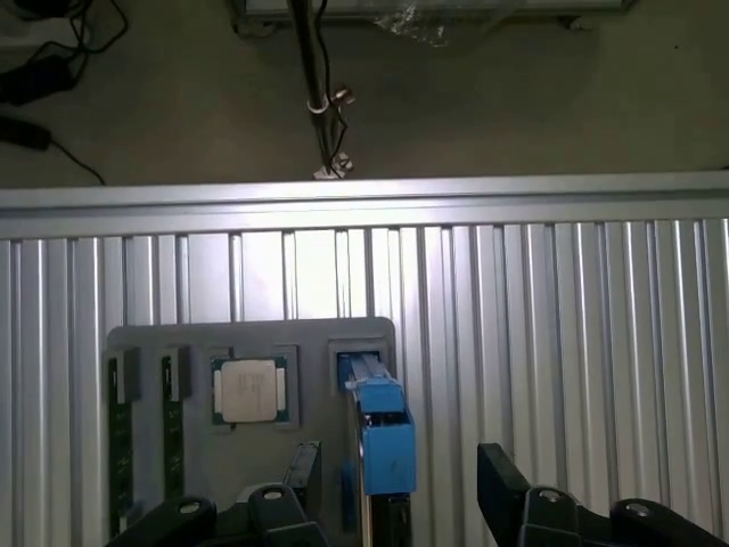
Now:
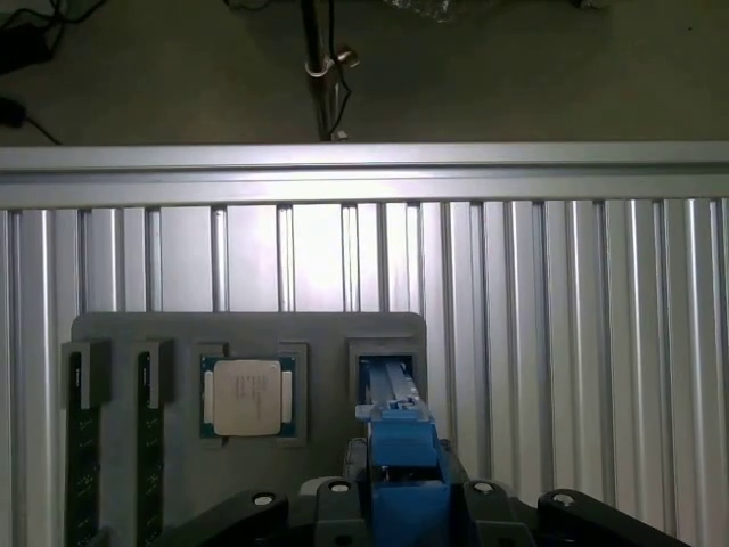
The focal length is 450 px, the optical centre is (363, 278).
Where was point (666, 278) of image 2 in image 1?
[610, 289]
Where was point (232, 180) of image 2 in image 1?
[244, 211]
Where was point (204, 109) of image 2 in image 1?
[215, 132]
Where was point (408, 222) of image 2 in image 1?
[390, 244]
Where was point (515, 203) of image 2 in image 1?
[479, 227]
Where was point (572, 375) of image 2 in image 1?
[529, 371]
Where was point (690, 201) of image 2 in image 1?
[630, 223]
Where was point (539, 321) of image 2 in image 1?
[501, 326]
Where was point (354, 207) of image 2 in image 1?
[346, 232]
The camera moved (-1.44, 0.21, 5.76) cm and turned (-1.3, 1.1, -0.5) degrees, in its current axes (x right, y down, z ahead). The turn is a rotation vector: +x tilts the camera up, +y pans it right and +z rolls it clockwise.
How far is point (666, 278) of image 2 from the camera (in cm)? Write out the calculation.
In image 1: (610, 289)
Lens distortion: small
With the camera's turn undone = (610, 289) rotated by (1.3, -1.1, 0.5) degrees = (599, 281)
Parallax in x = 599 - 666 = -67 px
Pixels from centre = 599 - 363 = 236 px
Depth = (focal length * move right - pixels from centre * move ahead) / parallax = (450 * (-1.44) - 236 * 5.76) / (-67) = (-648 - 1359.36) / (-67) = -2007.36 / (-67) = 30.0 cm
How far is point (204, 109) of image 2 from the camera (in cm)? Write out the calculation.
In image 1: (215, 132)
Lens distortion: small
With the camera's turn undone = (215, 132) rotated by (1.3, -1.1, 0.5) degrees = (206, 118)
Parallax in y = 118 - 109 = 9 px, too small to triangulate
Depth: about 109.0 cm
